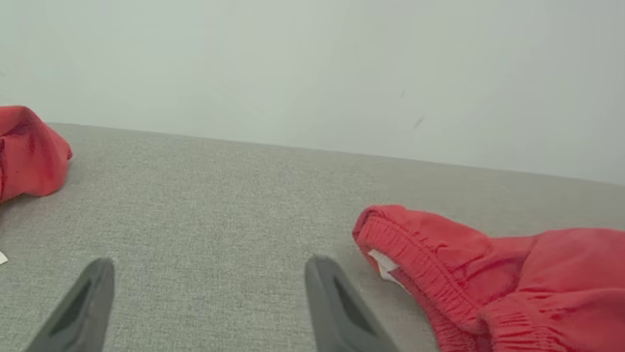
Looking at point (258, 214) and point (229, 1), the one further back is point (229, 1).
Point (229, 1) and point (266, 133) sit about 17 cm from each other.
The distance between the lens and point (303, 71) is 66 cm.
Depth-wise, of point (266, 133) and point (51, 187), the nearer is point (51, 187).
